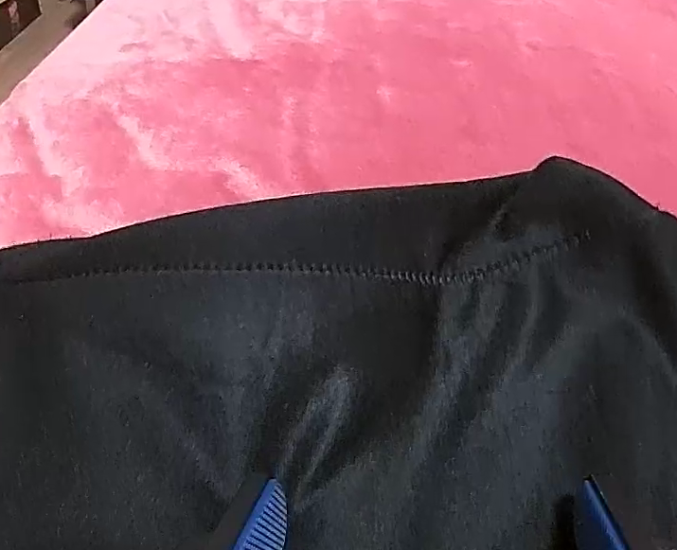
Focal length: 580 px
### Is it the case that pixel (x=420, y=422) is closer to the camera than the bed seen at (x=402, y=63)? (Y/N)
Y

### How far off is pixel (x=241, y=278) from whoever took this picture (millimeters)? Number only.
154

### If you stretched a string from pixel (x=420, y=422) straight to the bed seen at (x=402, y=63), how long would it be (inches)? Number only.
8.5

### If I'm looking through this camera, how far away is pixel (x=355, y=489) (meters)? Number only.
0.122

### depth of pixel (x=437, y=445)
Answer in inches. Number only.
5.1

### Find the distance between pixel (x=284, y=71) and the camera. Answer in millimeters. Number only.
283

